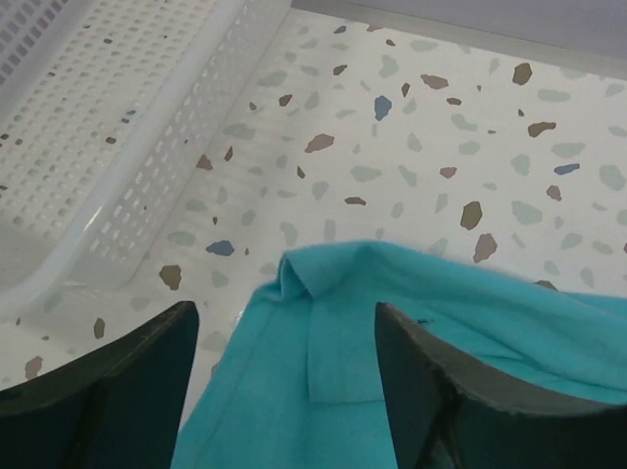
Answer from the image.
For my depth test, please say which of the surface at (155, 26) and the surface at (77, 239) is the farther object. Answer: surface at (155, 26)
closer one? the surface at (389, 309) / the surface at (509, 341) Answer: surface at (389, 309)
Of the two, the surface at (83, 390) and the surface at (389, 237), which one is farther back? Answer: surface at (389, 237)
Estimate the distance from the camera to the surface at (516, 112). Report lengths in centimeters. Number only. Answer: 29.4
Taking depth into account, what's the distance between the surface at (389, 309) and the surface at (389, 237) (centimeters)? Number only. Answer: 14.1
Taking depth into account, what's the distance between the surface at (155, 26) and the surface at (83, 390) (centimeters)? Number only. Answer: 37.4
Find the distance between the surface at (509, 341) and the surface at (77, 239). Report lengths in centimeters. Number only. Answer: 22.8
